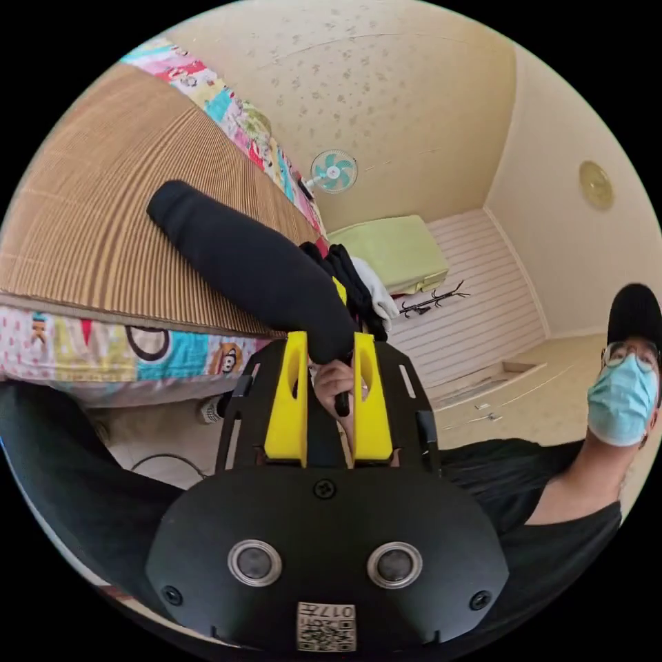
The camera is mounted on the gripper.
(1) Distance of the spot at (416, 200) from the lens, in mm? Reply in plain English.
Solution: The z-distance from the camera to the spot at (416, 200) is 1988 millimetres.
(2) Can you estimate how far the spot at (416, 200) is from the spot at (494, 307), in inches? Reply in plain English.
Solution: The distance of the spot at (494, 307) from the spot at (416, 200) is about 71 inches.
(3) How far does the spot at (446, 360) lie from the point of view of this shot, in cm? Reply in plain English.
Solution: In camera coordinates, the spot at (446, 360) has a depth of 235 centimetres.
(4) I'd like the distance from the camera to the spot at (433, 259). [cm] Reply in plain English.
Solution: The estimated depth of the spot at (433, 259) from the camera is 216 centimetres.
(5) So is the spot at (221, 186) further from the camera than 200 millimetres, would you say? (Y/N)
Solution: Y
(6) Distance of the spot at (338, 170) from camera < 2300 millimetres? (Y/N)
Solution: Y
